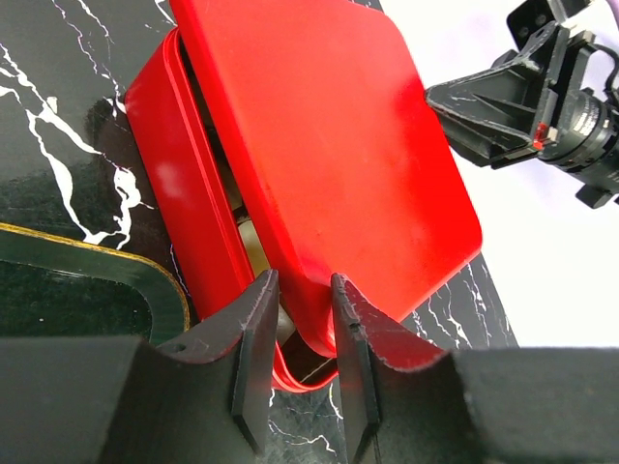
Is the separation between pixel <317, 253> and the camera under 7 cm? (yes/no) no
Depth estimate for pixel <516, 64>, please. 27.4 cm
Could you tell me how far apart pixel <257, 146> and pixel <516, 64> really are? 23.2 cm
Who is nearer to the camera, pixel <257, 146> or pixel <169, 210>? pixel <257, 146>
Q: distance between pixel <358, 233> and pixel <597, 191>? 27.9 cm
What's the extra depth of pixel <597, 191> beyond pixel <358, 233>? 15.3 cm
I want to know how far pixel <249, 50> is from the camera. 15.8 cm
I want to know how far pixel <317, 253> is from pixel <169, 210>. 8.6 cm
